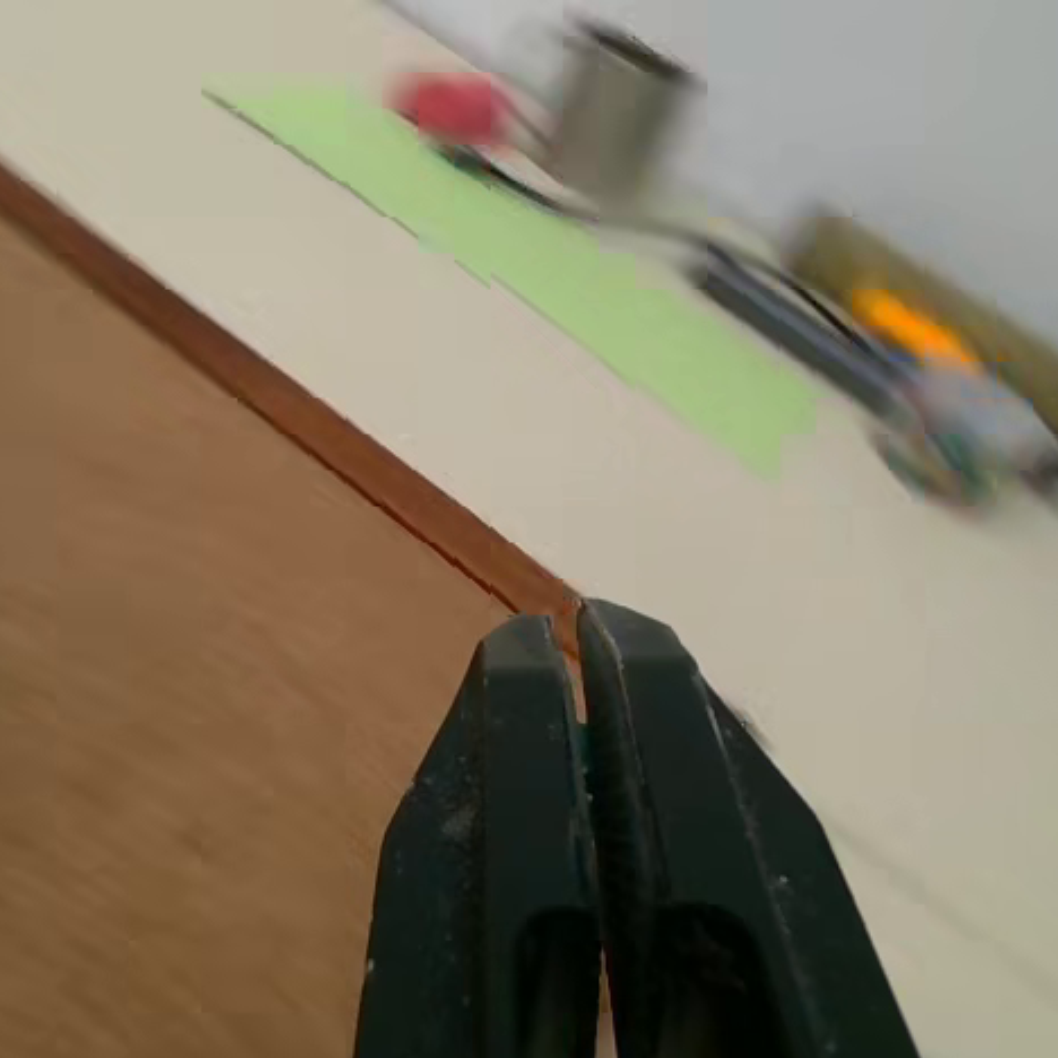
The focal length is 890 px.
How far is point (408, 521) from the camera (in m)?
0.23
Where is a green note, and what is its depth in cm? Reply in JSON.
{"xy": [668, 344], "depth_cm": 41.1}
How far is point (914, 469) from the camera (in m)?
0.40
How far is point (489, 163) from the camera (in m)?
0.48
